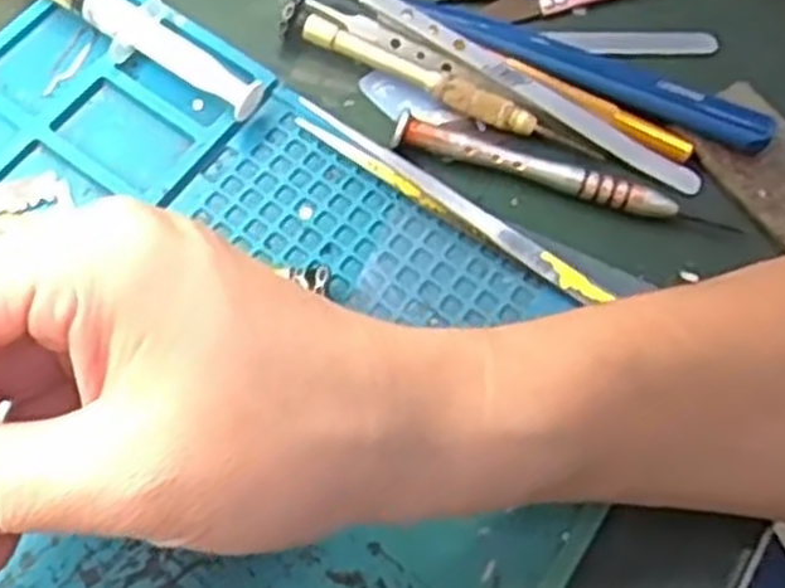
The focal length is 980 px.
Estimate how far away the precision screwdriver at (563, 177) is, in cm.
32.1
